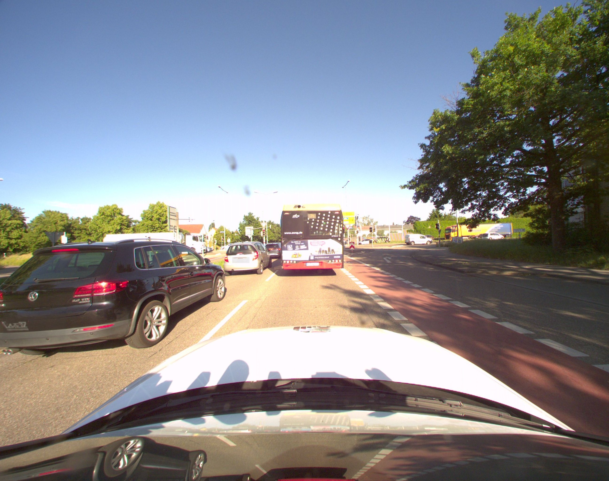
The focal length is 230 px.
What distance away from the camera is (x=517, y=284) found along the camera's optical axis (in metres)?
7.44

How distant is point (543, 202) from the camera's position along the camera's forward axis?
15.9 meters

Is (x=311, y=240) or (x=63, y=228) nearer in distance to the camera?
(x=311, y=240)

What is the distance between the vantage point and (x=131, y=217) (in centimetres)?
6794

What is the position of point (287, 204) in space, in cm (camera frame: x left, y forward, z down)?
(86, 932, -138)

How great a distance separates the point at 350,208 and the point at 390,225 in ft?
126

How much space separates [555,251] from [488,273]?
16.7 feet

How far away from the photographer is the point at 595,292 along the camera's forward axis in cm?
596

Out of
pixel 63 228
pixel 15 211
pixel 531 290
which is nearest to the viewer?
pixel 531 290

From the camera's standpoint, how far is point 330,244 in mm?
9214

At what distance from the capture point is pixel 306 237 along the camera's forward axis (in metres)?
9.16

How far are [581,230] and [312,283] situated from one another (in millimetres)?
14413

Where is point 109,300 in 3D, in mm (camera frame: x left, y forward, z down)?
(2539, 2905, 775)

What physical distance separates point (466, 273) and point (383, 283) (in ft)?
15.6

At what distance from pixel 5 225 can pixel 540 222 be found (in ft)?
310

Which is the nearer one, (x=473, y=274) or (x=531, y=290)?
(x=531, y=290)

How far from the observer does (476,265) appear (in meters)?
10.9

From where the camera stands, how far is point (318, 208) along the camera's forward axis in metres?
9.18

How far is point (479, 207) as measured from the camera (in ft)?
50.6

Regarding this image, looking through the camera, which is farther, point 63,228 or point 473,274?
point 63,228

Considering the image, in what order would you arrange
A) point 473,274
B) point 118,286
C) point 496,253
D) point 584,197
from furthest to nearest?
point 584,197, point 496,253, point 473,274, point 118,286

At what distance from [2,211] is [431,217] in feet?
366

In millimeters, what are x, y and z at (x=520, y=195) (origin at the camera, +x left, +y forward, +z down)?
(-13593, 14658, -2757)
